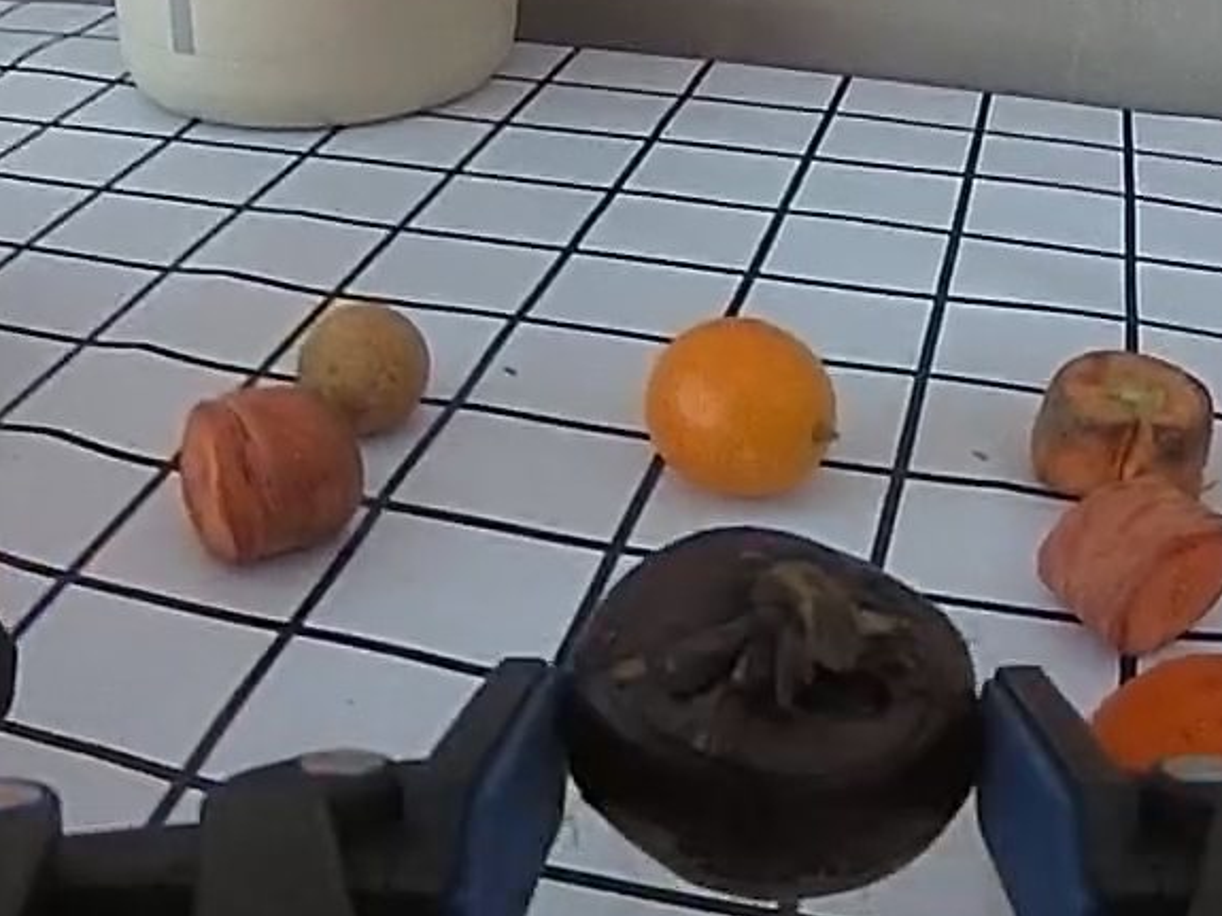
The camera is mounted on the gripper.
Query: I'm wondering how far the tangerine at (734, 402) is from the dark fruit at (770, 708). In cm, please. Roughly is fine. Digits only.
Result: 16
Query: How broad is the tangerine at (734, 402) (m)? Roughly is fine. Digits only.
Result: 0.04
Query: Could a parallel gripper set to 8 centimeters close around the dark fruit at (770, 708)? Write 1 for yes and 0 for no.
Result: 1
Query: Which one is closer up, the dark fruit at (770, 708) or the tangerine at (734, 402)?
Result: dark fruit
